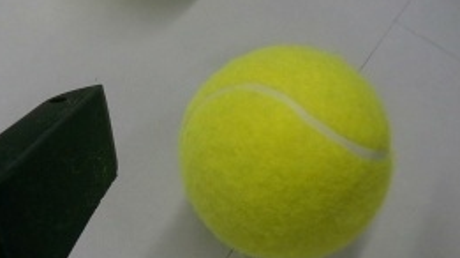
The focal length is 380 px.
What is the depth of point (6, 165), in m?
0.061
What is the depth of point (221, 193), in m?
0.097
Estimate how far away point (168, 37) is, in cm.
17.4
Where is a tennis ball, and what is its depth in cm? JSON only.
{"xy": [286, 154], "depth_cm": 9.1}
